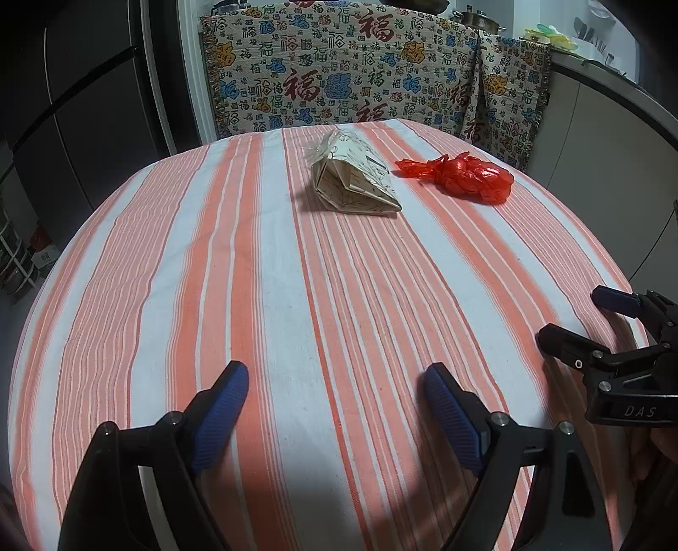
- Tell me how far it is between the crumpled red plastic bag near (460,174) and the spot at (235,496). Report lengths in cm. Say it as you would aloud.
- Twenty-nine centimetres.
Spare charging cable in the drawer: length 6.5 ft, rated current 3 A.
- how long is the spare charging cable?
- 6.5 ft
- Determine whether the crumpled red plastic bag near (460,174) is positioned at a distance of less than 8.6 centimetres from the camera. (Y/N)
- N.
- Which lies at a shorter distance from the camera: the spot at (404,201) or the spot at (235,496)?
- The spot at (235,496).
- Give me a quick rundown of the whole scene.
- A round-edged table with a pink, orange and white striped cloth has a folded, patterned pale paper package and a crumpled red plastic bag near its far side. Black gripper fingers with blue pads reach in from the bottom, and a second gripper marked DAS is at the right. Behind the table are a patterned cloth with red Chinese characters, some cookware and dark and grey cabinet-like surfaces.
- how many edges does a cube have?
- A cube has 12 edges.
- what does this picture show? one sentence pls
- A gripper's view over a striped tablecloth with a paper package and a red plastic bag on it, and another gripper coming in from the right.
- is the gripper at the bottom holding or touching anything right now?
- No, nothing between its fingers
